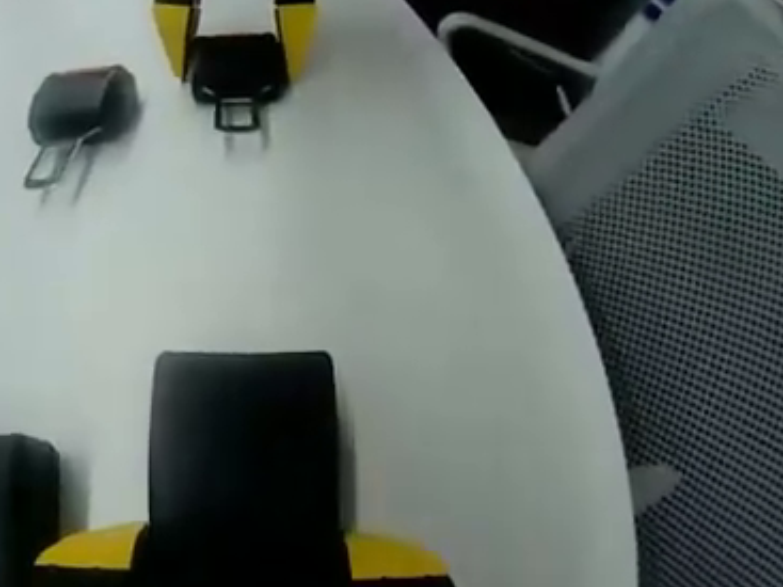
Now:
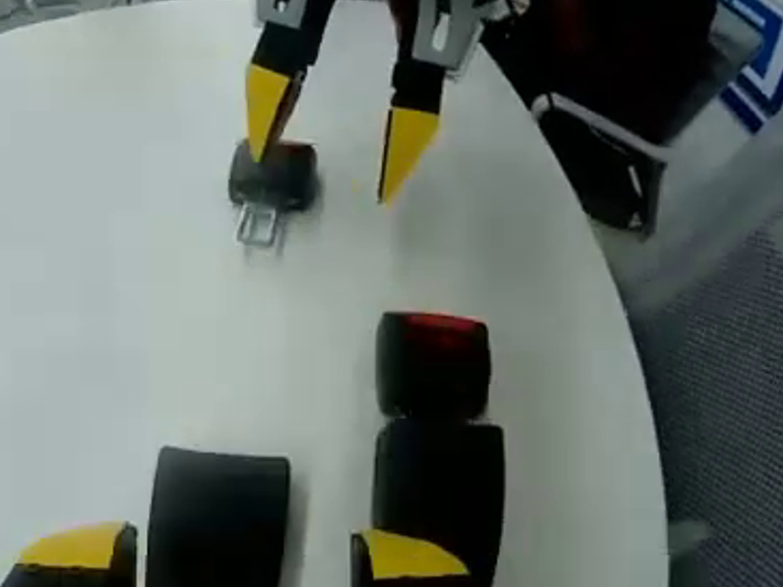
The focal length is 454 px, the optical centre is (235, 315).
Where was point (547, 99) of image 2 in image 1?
[459, 17]
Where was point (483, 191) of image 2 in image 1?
[344, 90]
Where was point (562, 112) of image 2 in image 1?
[476, 30]
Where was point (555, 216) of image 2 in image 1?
[442, 110]
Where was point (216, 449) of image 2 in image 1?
out of view
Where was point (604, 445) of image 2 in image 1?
[527, 383]
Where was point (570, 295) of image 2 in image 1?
[463, 194]
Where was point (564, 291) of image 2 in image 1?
[454, 190]
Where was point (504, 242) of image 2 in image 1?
[369, 140]
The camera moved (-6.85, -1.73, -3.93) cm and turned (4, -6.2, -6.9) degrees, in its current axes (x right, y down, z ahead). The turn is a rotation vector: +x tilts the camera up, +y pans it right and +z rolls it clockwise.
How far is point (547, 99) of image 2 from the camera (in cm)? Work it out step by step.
Match in image 1: (459, 17)
Lens distortion: too large to triangulate
Depth by eye ≈ 57.5 cm
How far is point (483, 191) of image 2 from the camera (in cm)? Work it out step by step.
Match in image 1: (344, 90)
Lens distortion: too large to triangulate
Depth by eye ≈ 27.1 cm
